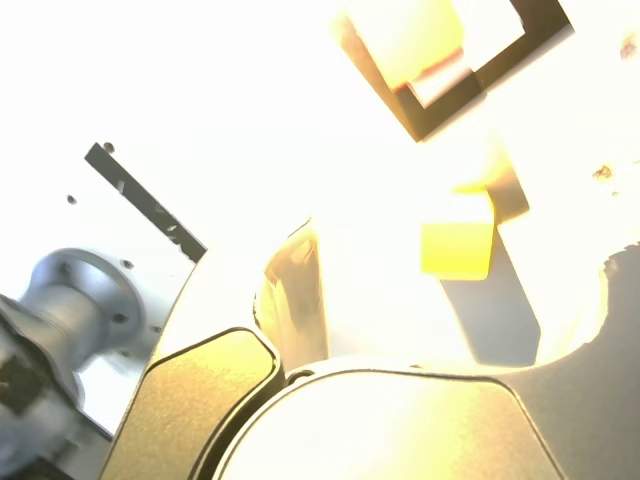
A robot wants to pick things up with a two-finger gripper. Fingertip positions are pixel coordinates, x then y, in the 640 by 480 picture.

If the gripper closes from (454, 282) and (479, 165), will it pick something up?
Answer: Yes

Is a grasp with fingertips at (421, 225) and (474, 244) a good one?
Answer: No

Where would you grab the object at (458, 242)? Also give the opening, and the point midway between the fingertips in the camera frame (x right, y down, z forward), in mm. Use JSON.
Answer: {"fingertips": [[401, 228], [501, 228]], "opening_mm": 60, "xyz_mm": [83, -8, 244]}

